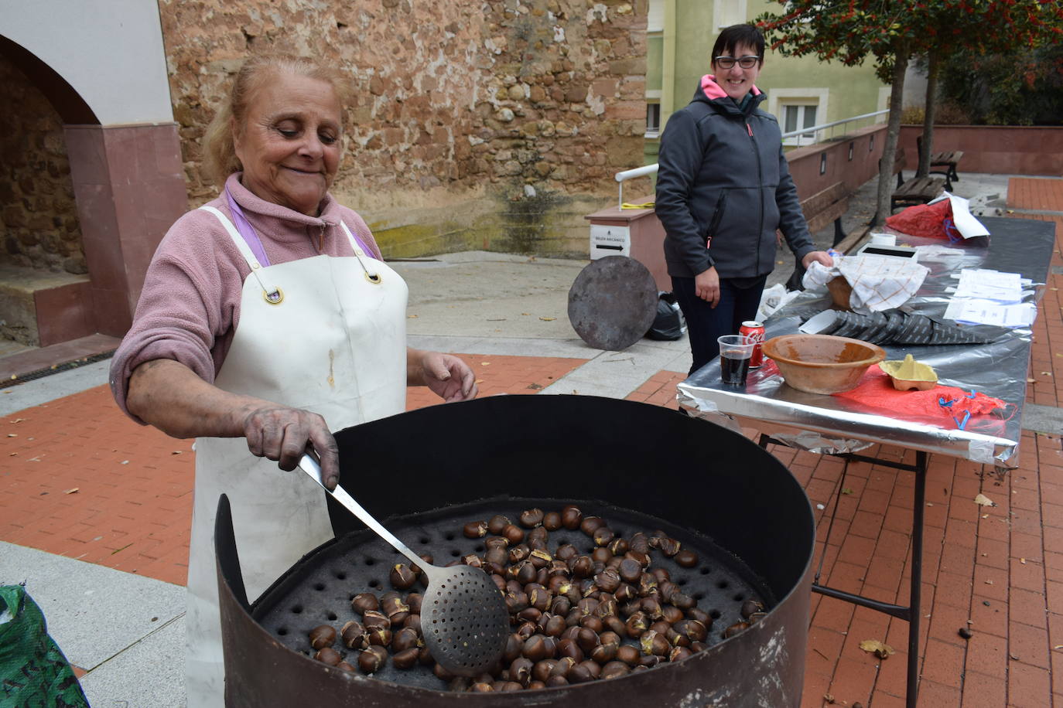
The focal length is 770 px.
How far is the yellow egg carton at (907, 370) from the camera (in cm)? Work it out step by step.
Edges: (884, 373), (935, 372)
Actual size ≈ 15.8 cm
Size in the image = √((935 − 884)² + (373 − 372)²) = 51 px
Depth = focal length × actual size ÷ size in the image = 770 × 15.8 ÷ 51 = 238.5 cm
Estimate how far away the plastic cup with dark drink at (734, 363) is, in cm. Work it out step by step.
Edges: (736, 334), (736, 386)
Actual size ≈ 16.8 cm
Size in the image = 386 − 334 = 52 px
Depth = focal length × actual size ÷ size in the image = 770 × 16.8 ÷ 52 = 248.8 cm
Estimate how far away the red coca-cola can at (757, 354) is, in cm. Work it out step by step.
Edges: (749, 320), (758, 367)
Actual size ≈ 16.1 cm
Size in the image = √((758 − 749)² + (367 − 320)²) = 48 px
Depth = focal length × actual size ÷ size in the image = 770 × 16.1 ÷ 48 = 258.3 cm
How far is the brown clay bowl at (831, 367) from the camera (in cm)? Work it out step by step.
Edges: (761, 349), (884, 358)
Actual size ≈ 39.4 cm
Size in the image = √((884 − 761)² + (358 − 349)²) = 123 px
Depth = focal length × actual size ÷ size in the image = 770 × 39.4 ÷ 123 = 246.7 cm
